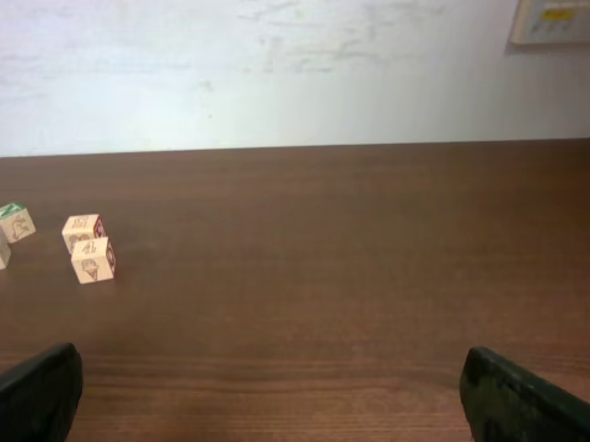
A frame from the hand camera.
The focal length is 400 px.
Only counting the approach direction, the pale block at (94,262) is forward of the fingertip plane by 240 mm.
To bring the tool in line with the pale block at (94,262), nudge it left.
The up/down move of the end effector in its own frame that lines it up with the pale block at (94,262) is 114 mm down.
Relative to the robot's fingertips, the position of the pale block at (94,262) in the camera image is higher.
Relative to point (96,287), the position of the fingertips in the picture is lower.
